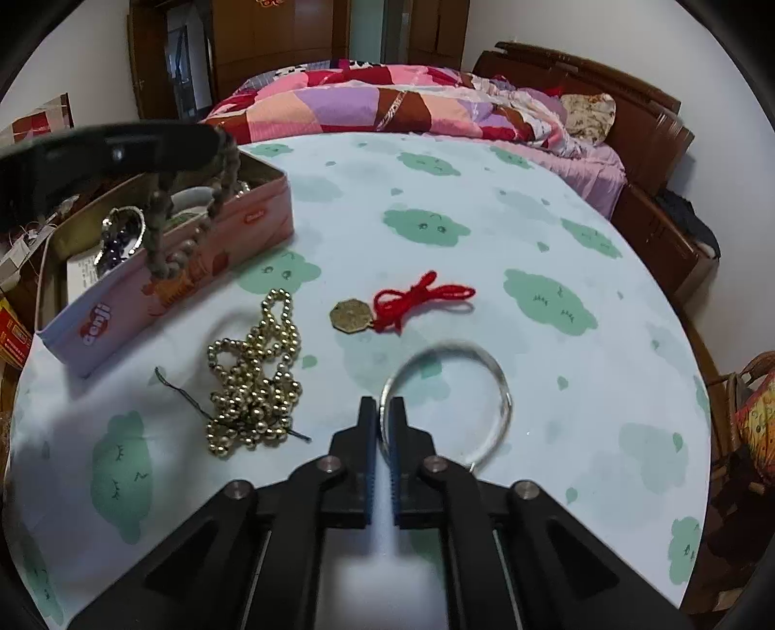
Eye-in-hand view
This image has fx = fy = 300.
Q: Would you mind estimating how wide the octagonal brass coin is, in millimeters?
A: 23 mm
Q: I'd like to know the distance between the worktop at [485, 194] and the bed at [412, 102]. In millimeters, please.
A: 792 mm or so.
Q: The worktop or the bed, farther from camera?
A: It's the bed.
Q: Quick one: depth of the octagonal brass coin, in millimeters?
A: It's 162 mm away.
